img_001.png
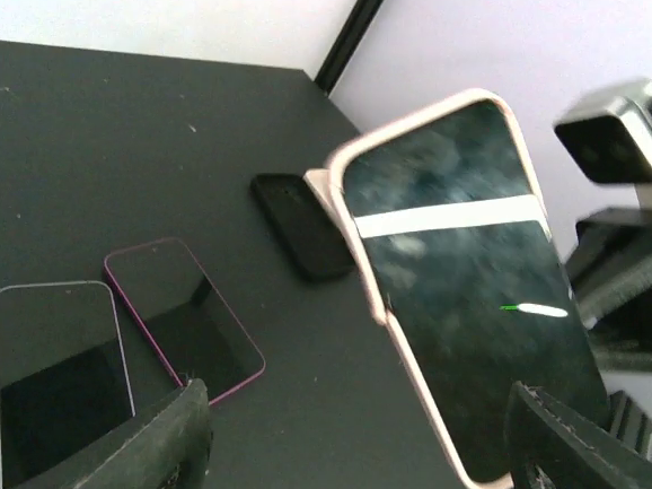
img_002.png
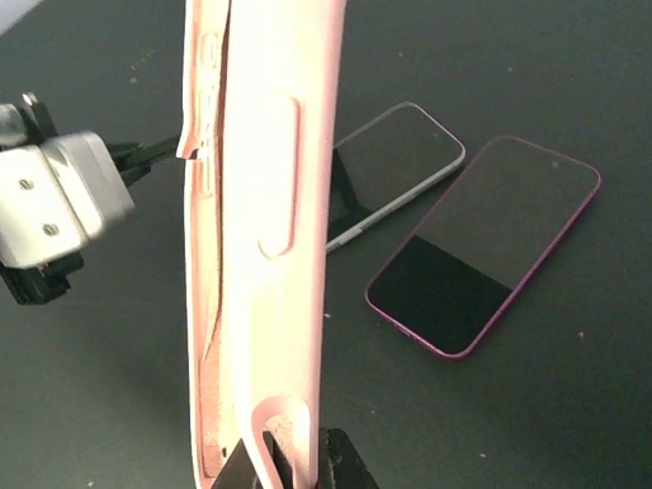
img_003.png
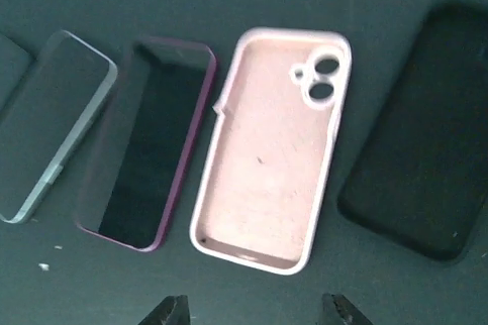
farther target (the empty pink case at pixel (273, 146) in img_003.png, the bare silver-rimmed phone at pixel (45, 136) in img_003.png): the bare silver-rimmed phone
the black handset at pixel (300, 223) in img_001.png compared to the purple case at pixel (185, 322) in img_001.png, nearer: the purple case
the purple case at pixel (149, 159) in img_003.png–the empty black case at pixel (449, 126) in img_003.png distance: 189mm
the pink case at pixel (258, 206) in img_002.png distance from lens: 62mm
